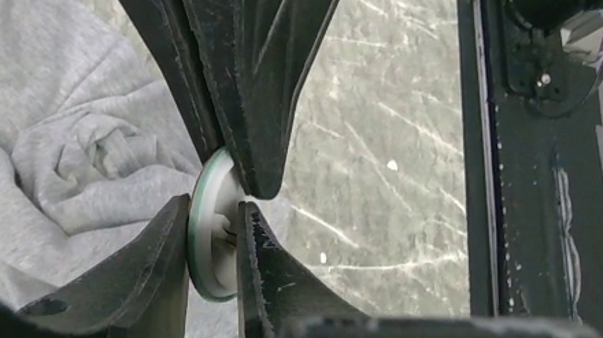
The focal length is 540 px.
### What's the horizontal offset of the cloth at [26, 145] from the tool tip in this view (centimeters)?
13.9 centimeters left

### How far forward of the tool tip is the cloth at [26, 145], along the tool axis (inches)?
~5.9 inches

